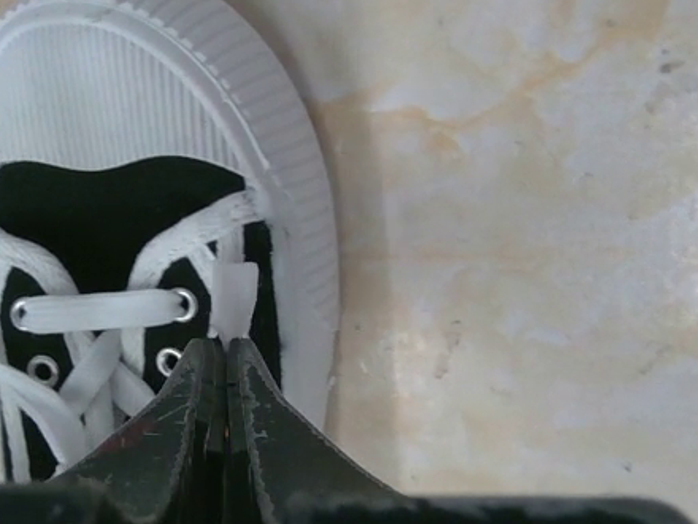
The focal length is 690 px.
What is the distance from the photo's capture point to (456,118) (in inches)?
7.25

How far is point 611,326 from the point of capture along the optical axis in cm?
19.1

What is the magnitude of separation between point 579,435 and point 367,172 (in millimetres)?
93

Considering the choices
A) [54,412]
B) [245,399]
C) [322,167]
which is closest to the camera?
[245,399]

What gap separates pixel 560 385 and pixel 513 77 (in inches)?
3.29

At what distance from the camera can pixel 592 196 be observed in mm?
183

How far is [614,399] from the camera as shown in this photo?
0.643ft

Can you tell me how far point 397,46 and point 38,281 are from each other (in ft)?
0.363

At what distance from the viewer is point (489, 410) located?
0.203 metres

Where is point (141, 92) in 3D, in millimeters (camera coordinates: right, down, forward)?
(-49, -40, 155)

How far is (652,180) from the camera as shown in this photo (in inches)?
7.09

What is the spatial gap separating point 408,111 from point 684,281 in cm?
8.1

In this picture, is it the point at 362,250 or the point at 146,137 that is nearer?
the point at 146,137

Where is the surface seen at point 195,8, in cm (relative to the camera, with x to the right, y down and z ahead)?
(-3.7, -6.1, 16.1)

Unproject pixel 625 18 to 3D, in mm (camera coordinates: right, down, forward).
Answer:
(64, -57, 172)

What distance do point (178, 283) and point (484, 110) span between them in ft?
0.293

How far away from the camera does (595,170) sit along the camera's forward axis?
0.182 meters

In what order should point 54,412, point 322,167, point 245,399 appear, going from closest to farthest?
point 245,399 < point 54,412 < point 322,167

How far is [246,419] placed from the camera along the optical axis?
9.5 centimetres

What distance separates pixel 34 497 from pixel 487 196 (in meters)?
0.167

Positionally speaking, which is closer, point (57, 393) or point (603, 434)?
point (57, 393)

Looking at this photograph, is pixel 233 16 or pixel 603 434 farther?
pixel 603 434

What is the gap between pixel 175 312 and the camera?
6.32 inches
